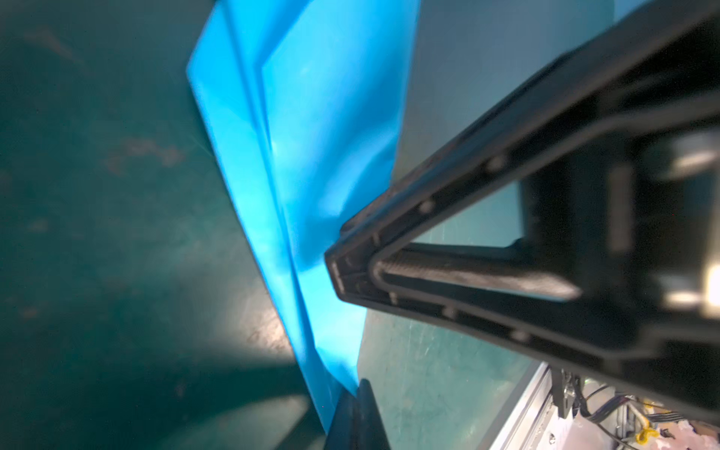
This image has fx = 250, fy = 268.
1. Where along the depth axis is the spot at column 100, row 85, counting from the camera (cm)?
5.6 centimeters
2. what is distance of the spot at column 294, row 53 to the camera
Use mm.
70 millimeters
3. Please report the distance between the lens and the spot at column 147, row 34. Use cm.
6.0 centimeters
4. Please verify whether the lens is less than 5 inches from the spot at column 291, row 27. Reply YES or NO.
YES
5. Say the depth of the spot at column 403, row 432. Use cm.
12.5 centimeters
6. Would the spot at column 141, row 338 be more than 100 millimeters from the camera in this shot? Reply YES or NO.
NO
